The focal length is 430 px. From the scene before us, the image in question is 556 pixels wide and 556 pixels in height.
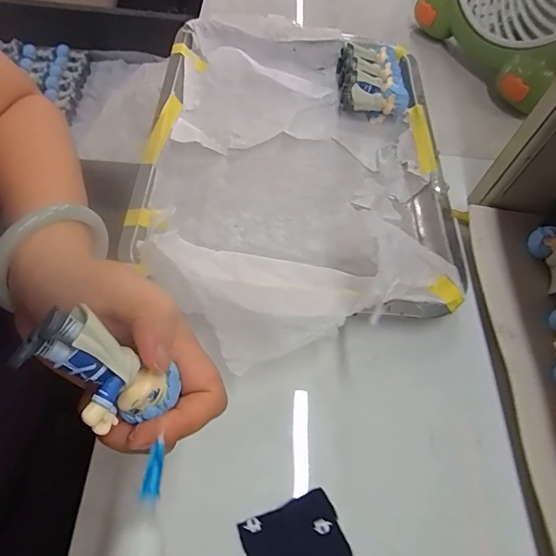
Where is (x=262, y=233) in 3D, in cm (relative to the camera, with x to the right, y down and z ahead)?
(-1.3, -3.7, 35.3)

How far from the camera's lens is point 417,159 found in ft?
1.295

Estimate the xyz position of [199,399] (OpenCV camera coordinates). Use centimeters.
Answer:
(-3.3, 5.1, 17.9)

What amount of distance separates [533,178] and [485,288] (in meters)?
0.098

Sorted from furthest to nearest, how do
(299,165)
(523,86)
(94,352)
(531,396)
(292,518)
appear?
(523,86) > (299,165) > (531,396) > (292,518) > (94,352)

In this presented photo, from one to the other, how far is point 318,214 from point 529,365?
194mm

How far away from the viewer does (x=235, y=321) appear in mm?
267

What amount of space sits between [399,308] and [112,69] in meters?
0.811

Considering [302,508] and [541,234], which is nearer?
[302,508]

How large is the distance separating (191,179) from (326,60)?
23.1 cm

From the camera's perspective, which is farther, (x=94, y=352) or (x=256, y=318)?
(x=256, y=318)

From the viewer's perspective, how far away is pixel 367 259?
1.125 ft

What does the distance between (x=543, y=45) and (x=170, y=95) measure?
363mm

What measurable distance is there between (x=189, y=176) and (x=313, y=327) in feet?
0.610

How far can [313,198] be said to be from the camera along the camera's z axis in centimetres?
37.6

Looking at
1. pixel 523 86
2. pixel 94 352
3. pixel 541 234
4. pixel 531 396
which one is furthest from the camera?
pixel 523 86

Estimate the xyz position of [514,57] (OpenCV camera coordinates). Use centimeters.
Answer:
(24.9, -23.3, 45.2)

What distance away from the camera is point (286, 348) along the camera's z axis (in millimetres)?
271

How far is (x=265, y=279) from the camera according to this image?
12.44 inches

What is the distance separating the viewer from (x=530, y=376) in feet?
0.989

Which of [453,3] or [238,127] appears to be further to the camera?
[453,3]

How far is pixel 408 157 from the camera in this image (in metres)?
0.404

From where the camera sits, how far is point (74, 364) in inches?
6.07
